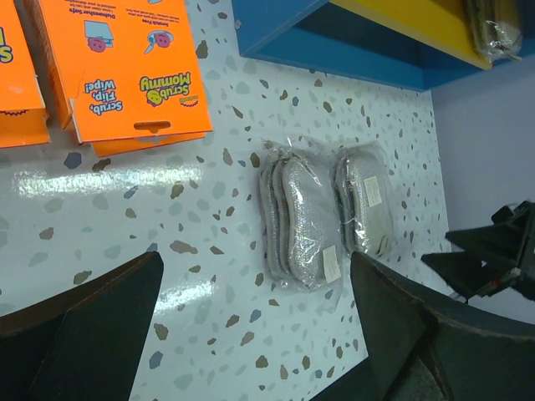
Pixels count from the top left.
In the left-right direction, how far is the orange pack @ (27, 124) from the fingers?

Something like 16.0 cm left.

Give me the fingertip distance to the orange sponge box @ (121, 58).

roughly 17.6 cm

what's the forward distance to the orange pack @ (27, 124) from the fingertips along the gripper's pointing direction

About 10.8 cm along the axis.

